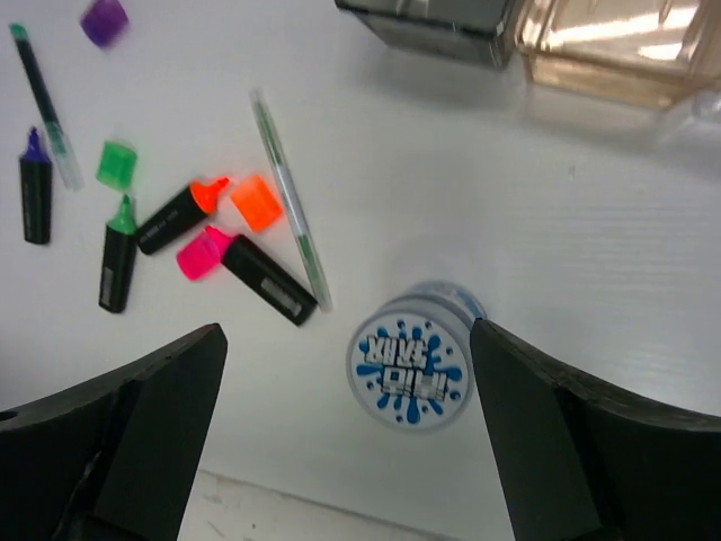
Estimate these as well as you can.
**Question:** If the hand keeps moving straight where it points, how far until the fingertips are level with the orange marker at (196, 203)? Reply in plain English.
**Answer:** The gripper's remaining advance to be level with the orange marker at (196, 203) is 15.7 centimeters.

**Question:** left or right of the gripper, the orange marker at (196, 203)? Reply in plain English.
**Answer:** Relative to the end effector, the orange marker at (196, 203) falls on the left.

